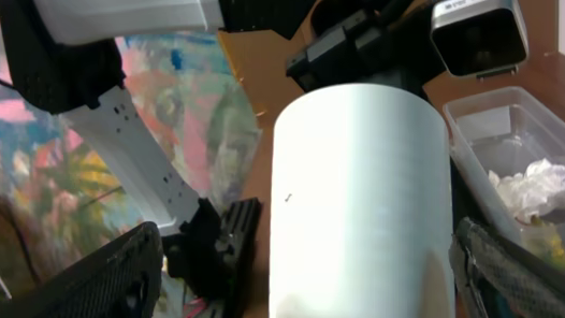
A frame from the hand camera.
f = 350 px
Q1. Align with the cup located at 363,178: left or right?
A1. Right.

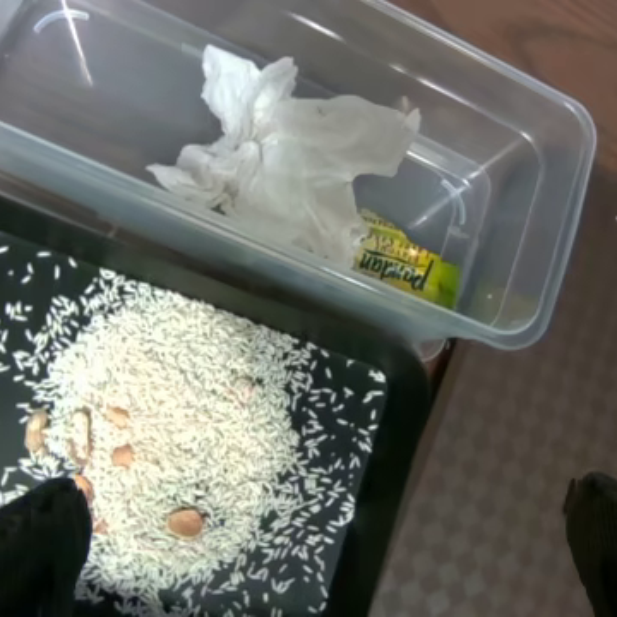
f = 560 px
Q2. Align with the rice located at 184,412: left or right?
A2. Left.

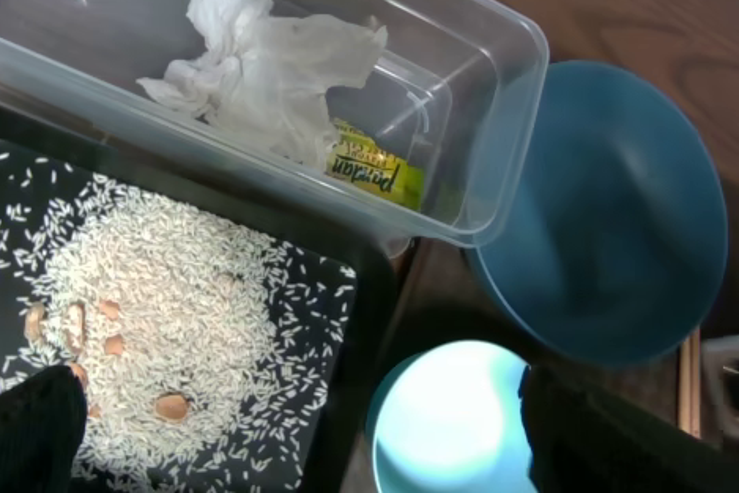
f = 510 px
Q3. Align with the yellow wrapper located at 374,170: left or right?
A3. Right.

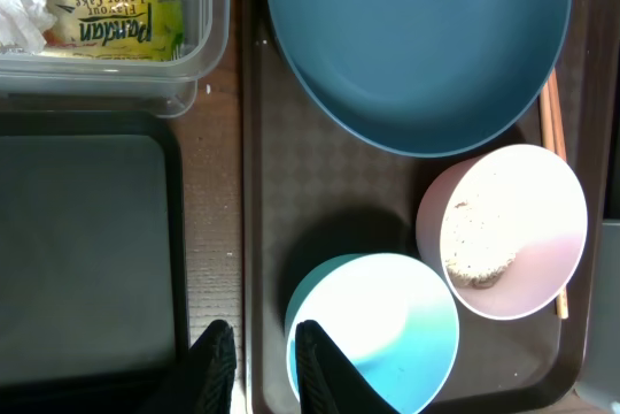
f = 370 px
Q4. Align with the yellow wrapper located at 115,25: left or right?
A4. Left.

